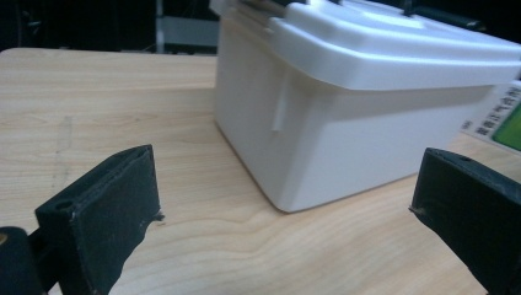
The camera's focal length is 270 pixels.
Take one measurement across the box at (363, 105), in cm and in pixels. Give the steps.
Actual span ≈ 25.1 cm
Opposite edges: (215, 105), (473, 105)
Span in pixels = 473 − 215 = 258 px
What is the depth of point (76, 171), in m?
0.21
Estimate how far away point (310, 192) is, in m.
0.20
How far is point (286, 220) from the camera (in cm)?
21.3
